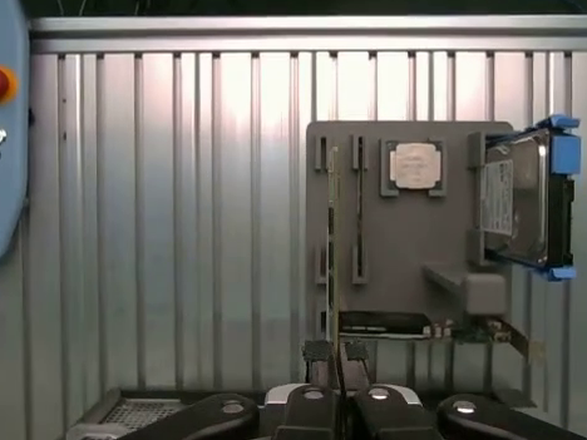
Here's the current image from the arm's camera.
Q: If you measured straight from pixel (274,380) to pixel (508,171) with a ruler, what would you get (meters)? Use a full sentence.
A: Between pixel (274,380) and pixel (508,171), the distance is 0.304 metres.
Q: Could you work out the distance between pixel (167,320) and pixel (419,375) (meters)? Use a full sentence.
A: The straight-line distance between pixel (167,320) and pixel (419,375) is 0.264 metres.
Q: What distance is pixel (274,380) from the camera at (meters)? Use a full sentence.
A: From where the picture was taken, pixel (274,380) is about 0.508 metres away.
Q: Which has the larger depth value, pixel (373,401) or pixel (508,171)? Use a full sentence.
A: Checking pixel (373,401) against pixel (508,171), the farther from the camera turns out to be pixel (508,171).
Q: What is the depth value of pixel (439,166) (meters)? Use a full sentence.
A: From the lens, pixel (439,166) is about 0.476 metres away.
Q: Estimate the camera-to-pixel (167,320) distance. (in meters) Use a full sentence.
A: The distance between the lens and pixel (167,320) is 0.512 metres.
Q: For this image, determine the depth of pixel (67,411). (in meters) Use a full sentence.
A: The z-distance from the camera to pixel (67,411) is 0.518 metres.
